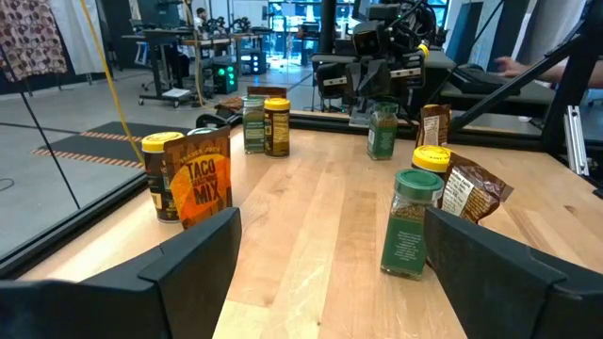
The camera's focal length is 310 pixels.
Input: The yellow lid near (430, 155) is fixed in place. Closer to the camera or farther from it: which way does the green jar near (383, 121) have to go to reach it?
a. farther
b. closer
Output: b
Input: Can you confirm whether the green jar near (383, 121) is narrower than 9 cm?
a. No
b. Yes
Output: b
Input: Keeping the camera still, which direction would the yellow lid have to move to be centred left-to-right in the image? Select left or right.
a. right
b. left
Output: b
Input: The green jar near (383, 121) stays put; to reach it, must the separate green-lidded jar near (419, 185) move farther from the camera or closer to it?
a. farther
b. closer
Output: a
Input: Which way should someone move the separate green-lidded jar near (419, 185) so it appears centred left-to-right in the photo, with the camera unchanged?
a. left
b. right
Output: a
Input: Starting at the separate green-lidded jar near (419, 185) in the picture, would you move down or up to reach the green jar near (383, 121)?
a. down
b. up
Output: b
